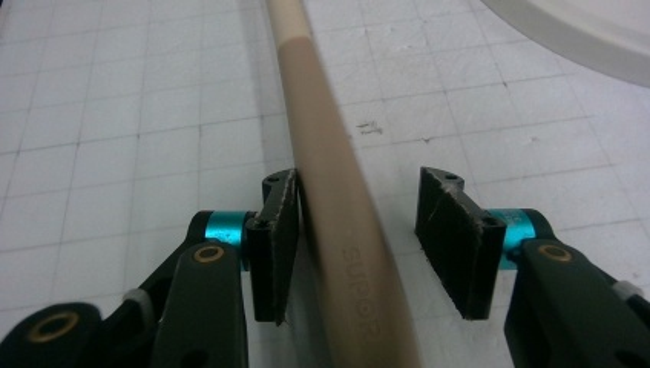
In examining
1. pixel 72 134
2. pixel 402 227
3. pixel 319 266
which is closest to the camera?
pixel 319 266

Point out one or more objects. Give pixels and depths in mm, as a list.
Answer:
- handle (338, 190): 90 mm

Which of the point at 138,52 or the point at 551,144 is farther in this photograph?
the point at 138,52

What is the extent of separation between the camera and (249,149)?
12.2 centimetres

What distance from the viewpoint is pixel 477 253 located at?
6.5cm

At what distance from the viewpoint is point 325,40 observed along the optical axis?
5.53 inches

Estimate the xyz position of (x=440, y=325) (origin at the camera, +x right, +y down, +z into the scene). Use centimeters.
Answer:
(3.4, 4.1, 9.7)

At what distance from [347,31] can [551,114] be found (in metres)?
0.086

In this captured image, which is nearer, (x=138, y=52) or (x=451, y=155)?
(x=451, y=155)

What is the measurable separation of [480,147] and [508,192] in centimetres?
1.8

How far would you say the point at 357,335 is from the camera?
7.4 centimetres

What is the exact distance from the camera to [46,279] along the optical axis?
0.108 meters

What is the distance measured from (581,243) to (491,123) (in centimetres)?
4.8

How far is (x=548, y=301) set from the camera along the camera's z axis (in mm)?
53

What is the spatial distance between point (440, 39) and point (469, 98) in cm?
3.1

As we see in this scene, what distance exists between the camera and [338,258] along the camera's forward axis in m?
0.082

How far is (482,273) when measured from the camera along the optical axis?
6.7 cm

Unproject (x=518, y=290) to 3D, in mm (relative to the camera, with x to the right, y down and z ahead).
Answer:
(37, 21, 64)
